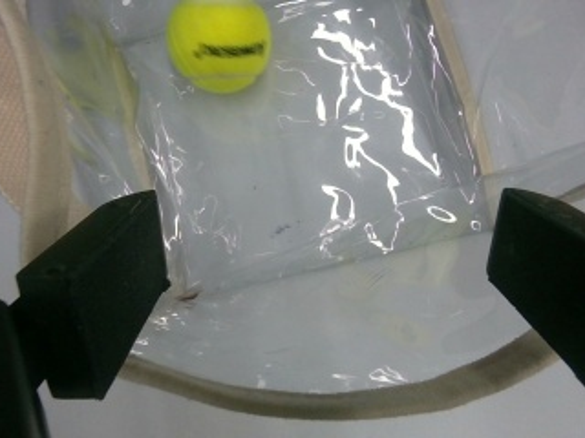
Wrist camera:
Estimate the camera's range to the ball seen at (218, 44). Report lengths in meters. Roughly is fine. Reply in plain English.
Relative to the camera, the ball seen at (218, 44) sits at a depth of 0.25 meters.

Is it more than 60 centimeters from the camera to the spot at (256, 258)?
no

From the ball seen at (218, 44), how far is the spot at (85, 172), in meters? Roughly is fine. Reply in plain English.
The real-world distance between the ball seen at (218, 44) and the spot at (85, 172) is approximately 0.14 meters.

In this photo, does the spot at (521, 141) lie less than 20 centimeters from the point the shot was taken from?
no

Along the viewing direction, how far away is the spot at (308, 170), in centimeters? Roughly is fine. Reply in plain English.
Along the camera's viewing axis, the spot at (308, 170) is 29 centimeters out.

